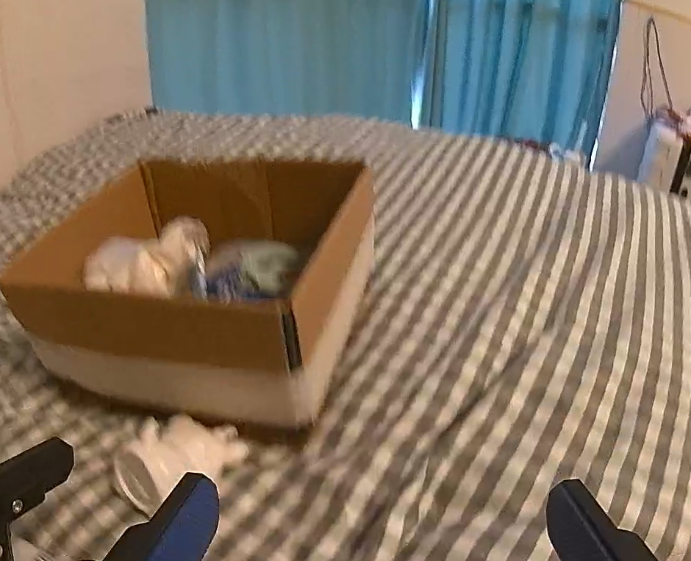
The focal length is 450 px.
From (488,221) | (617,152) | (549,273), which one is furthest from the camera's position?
(617,152)

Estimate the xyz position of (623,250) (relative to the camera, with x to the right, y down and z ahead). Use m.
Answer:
(0.248, -0.036, 0.356)

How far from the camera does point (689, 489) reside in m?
0.177

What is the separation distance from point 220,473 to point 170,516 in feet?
0.506

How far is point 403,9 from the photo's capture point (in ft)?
5.682

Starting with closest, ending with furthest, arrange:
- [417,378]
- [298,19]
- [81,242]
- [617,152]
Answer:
1. [417,378]
2. [81,242]
3. [298,19]
4. [617,152]

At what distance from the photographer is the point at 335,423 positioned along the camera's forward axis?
256 millimetres

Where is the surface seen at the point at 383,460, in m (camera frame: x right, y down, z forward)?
(0.019, 0.093, 0.223)

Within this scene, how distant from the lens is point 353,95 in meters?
1.634

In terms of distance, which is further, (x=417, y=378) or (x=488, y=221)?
(x=488, y=221)

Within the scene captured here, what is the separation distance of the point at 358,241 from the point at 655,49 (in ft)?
6.419

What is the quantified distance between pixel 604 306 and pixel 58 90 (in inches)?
34.23

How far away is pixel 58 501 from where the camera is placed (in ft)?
0.647

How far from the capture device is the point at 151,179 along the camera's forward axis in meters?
0.368

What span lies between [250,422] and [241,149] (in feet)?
1.542

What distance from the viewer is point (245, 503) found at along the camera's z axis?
0.212m

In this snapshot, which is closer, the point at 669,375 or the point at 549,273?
the point at 669,375

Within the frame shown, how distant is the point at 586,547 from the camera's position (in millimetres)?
72

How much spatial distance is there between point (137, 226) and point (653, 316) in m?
0.425

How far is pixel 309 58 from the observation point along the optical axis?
134.3 cm

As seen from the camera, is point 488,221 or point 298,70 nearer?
point 488,221

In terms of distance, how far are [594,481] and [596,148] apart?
200.0 centimetres

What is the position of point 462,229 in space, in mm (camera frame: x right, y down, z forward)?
(108, -50, 418)
